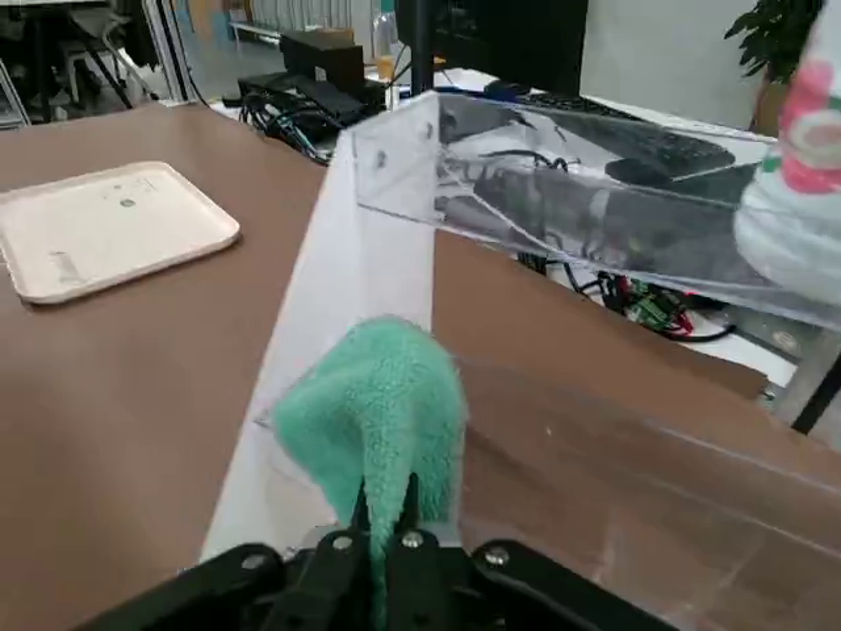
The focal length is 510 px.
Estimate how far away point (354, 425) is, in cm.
15.1
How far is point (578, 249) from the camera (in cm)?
18.0
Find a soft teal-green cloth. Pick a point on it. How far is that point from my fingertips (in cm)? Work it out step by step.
Where the fingertips would meet: pixel (394, 496), depth ≈ 15.6 cm
Soft teal-green cloth: pixel (377, 413), depth ≈ 14.5 cm
Forward = object depth − fingertip depth = 14.5 − 15.6 = -1.1 cm
Right of the fingertips ≈ -0.4 cm
Down from the fingertips ≈ -2.7 cm
Distance = √(forward² + right² + down²) = √((-1.1)² + (-0.4)² + (-2.7)²) = 2.9 cm
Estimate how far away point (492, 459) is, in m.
0.338
